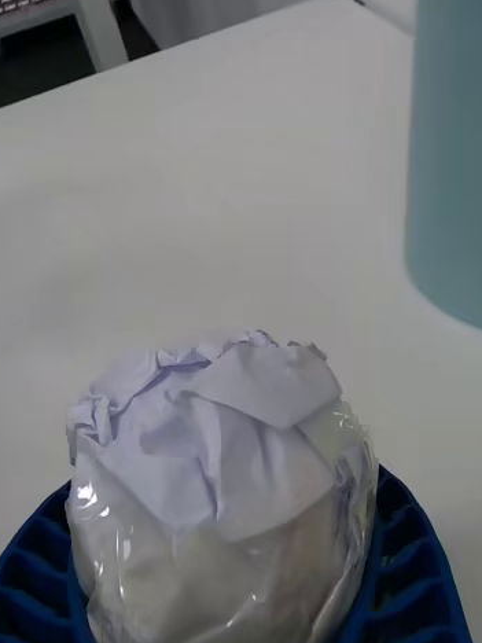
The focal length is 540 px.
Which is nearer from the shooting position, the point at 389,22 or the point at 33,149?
the point at 33,149

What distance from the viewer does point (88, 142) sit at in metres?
0.611

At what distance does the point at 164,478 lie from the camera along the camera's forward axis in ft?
0.297

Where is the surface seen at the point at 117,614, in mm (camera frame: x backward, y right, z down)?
(-85, -19, 46)

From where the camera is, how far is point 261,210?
482 mm

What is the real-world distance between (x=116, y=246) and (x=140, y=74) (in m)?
0.337

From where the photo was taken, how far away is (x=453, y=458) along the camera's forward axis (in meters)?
0.315

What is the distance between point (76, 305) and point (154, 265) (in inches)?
2.89

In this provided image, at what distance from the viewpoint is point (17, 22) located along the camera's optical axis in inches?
117.01

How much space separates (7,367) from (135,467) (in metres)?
0.359

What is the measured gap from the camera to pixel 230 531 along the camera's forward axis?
0.084 metres

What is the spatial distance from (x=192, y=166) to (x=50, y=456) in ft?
1.048

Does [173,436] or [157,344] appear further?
[157,344]

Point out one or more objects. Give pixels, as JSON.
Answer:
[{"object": "trash", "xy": [221, 510]}]

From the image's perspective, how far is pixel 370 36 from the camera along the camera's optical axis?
2.161 ft

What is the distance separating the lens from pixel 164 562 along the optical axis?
0.084 meters

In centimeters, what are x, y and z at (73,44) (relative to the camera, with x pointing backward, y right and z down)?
(-301.9, -96.7, -160.2)

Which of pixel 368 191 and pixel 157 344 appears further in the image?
pixel 368 191
